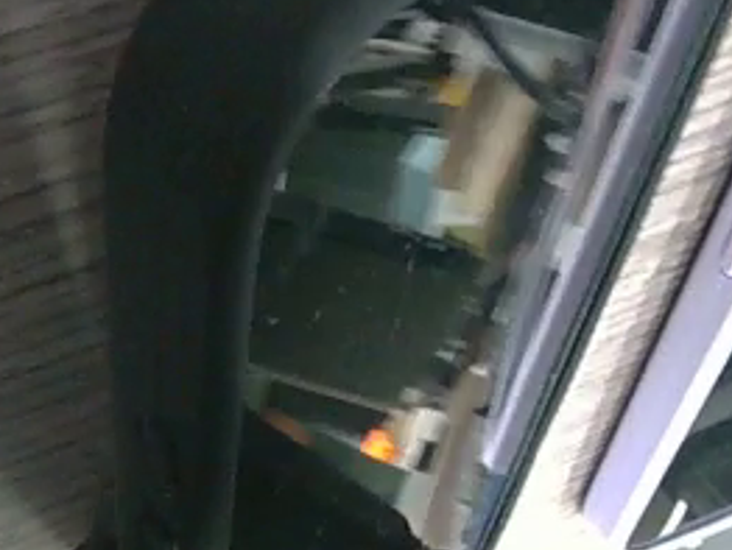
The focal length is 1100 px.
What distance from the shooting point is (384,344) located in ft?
0.397

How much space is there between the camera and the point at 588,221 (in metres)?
0.133

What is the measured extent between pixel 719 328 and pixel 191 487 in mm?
92

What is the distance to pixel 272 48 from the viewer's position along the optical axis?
83 millimetres

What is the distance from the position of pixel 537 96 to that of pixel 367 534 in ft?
0.188

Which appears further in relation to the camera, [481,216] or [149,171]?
[481,216]

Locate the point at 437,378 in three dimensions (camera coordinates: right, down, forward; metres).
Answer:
(0.008, 0.012, 0.129)

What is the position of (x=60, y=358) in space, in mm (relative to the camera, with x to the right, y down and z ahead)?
(-33, 9, 115)

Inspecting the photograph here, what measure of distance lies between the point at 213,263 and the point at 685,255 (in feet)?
0.324

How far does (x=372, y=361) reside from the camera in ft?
0.397

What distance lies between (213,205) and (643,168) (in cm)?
6.5

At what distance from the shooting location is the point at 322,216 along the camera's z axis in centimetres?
10.6

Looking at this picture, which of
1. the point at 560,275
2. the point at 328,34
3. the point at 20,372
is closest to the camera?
the point at 328,34

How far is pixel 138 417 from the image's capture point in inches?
4.04

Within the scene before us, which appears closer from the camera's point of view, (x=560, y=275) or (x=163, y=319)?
(x=163, y=319)

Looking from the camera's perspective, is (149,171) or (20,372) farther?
(20,372)

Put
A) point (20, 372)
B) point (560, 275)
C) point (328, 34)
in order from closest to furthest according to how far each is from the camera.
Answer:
point (328, 34) < point (20, 372) < point (560, 275)

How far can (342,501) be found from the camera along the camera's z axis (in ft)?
0.426

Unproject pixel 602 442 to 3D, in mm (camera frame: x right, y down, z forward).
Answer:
(43, 31, 199)

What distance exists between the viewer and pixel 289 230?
105mm

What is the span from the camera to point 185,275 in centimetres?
8.9

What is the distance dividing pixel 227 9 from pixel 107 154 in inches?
0.69

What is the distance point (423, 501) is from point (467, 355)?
2.3cm
